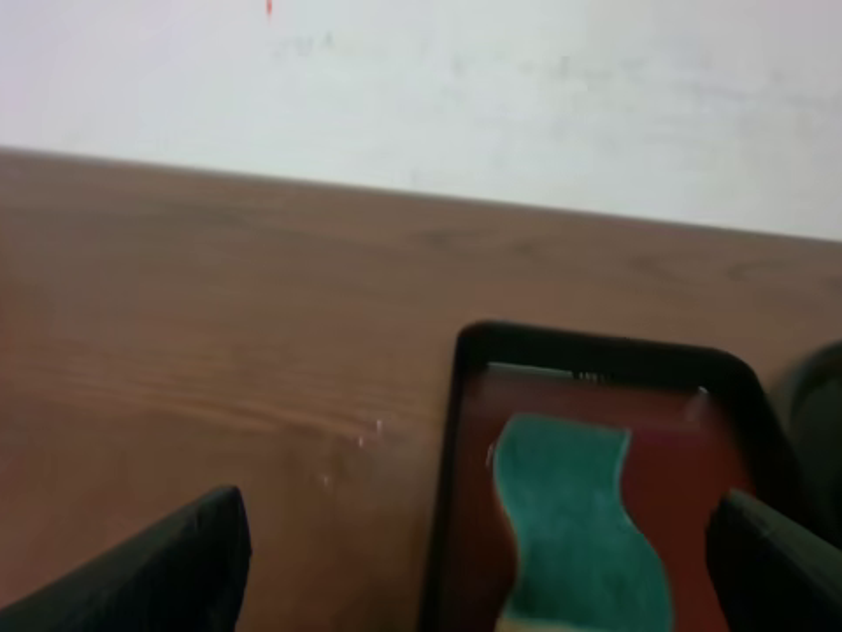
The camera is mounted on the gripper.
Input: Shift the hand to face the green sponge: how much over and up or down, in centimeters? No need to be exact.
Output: Right 5 centimeters, then down 13 centimeters
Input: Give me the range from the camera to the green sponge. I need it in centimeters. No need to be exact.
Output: Roughly 24 centimeters
